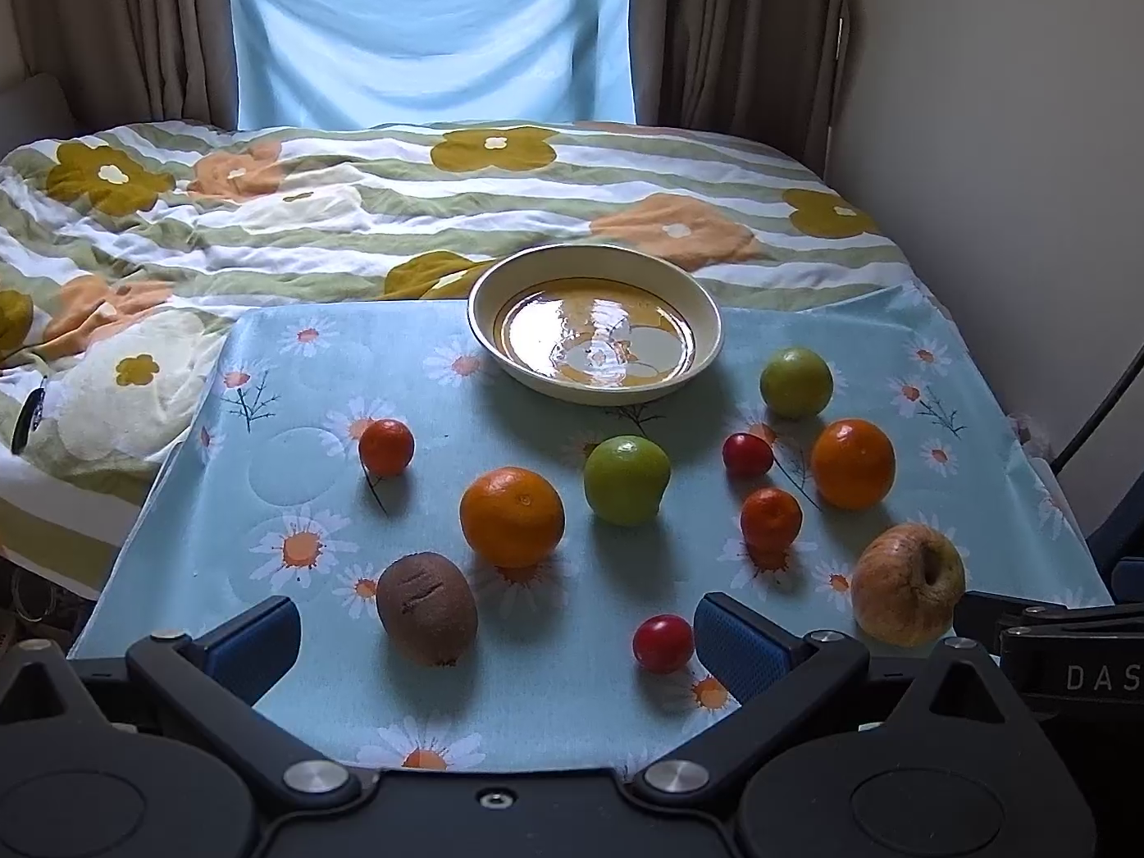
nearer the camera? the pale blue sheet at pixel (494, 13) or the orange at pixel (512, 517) orange
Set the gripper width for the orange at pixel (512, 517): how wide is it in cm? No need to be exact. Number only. 6
